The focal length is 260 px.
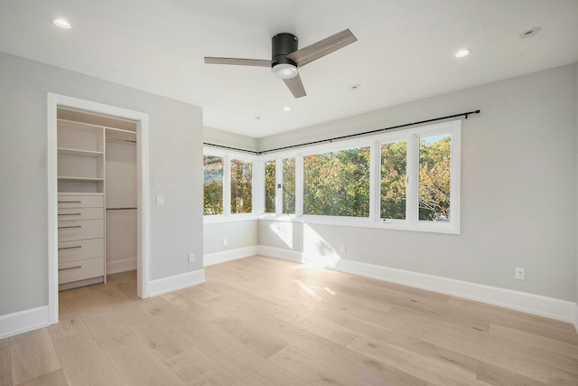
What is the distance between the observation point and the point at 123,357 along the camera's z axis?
2.01 m

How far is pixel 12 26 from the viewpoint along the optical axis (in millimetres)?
1950

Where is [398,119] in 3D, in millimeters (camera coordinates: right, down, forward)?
(1552, -1035, 3680)

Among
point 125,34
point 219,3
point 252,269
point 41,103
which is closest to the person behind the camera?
point 219,3

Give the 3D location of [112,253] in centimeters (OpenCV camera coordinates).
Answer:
(-284, 97, 418)

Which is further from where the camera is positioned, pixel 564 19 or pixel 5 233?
pixel 5 233

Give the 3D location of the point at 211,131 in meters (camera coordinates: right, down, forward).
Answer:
(-1.42, -1.13, 4.79)

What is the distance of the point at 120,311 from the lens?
9.14 ft

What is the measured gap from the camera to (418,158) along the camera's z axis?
361cm

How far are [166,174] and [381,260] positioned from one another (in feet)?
10.6

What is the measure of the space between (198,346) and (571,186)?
12.5 feet

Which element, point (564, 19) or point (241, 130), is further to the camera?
point (241, 130)

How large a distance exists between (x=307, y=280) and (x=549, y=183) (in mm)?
3001

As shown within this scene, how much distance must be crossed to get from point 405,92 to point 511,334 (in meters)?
2.73

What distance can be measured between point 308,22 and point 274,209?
3.99 m

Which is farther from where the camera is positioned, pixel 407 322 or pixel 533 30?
pixel 407 322

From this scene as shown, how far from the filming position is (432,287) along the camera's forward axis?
3.38m

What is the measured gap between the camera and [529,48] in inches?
89.6

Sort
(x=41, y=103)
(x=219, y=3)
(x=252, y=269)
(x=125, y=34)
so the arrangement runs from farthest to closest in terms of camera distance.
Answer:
(x=252, y=269), (x=41, y=103), (x=125, y=34), (x=219, y=3)

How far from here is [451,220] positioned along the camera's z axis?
10.8 ft

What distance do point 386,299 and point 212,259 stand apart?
2989 millimetres

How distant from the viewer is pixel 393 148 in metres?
3.84

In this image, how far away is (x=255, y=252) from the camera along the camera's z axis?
5496 mm
